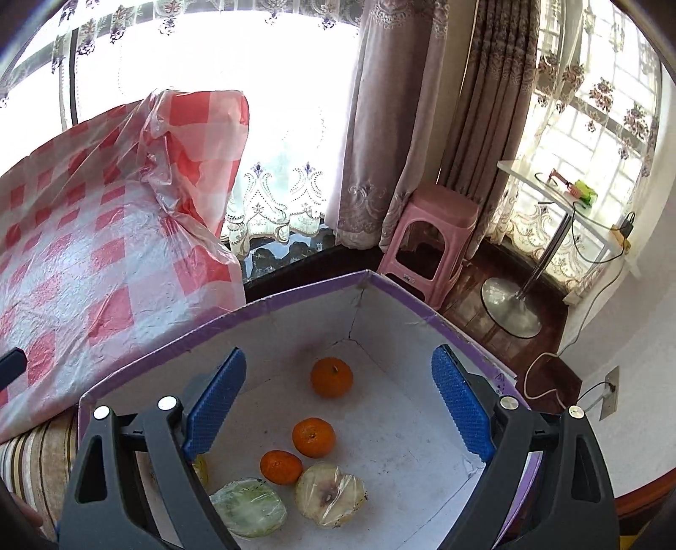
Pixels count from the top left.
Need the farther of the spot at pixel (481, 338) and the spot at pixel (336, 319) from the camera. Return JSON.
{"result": "spot at pixel (481, 338)"}
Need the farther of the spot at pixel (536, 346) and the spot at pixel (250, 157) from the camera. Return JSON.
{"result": "spot at pixel (536, 346)"}
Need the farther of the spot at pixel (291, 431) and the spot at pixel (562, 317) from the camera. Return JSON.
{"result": "spot at pixel (562, 317)"}
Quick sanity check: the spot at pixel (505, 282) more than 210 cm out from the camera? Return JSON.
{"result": false}
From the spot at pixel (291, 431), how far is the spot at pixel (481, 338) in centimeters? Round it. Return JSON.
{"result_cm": 110}
